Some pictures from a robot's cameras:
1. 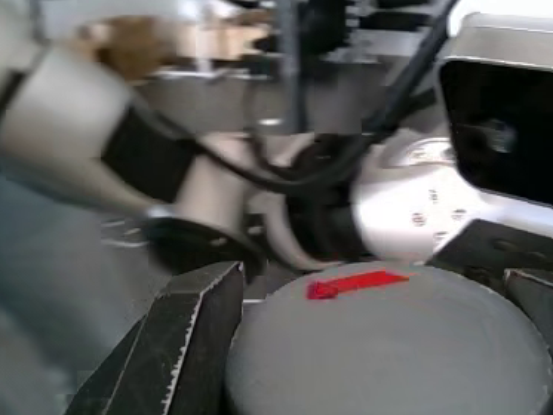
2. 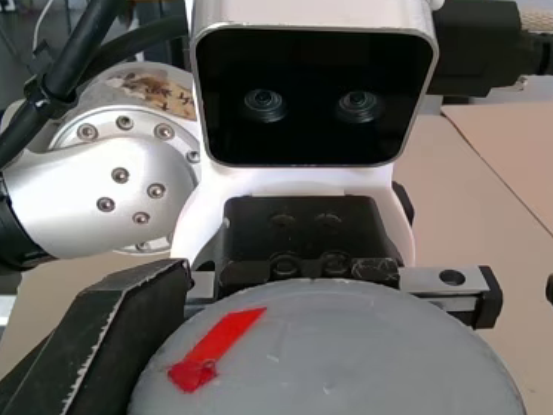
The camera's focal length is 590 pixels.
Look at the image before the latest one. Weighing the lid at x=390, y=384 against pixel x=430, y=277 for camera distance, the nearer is the lid at x=390, y=384.
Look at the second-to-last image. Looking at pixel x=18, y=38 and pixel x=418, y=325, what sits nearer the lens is pixel x=418, y=325.
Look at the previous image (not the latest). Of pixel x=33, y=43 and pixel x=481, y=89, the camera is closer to pixel x=481, y=89.
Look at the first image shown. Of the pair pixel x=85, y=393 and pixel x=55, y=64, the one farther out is pixel x=55, y=64.
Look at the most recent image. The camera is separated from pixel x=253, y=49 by ten centimetres.
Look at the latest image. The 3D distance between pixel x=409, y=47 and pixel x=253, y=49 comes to three centimetres.
